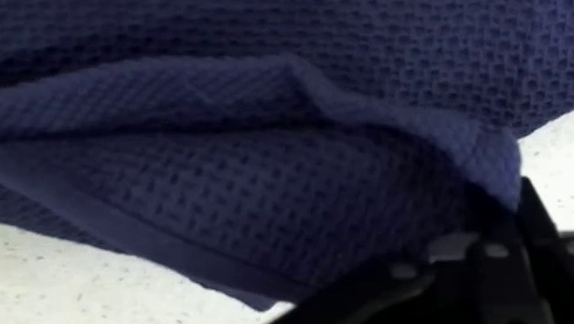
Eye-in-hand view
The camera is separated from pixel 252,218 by seventeen centimetres.
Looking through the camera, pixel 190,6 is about nineteen centimetres away.
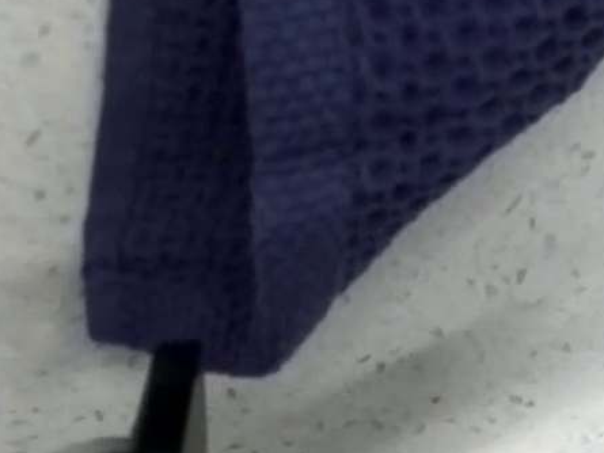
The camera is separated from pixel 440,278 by eighteen centimetres.
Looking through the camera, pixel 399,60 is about fourteen centimetres away.
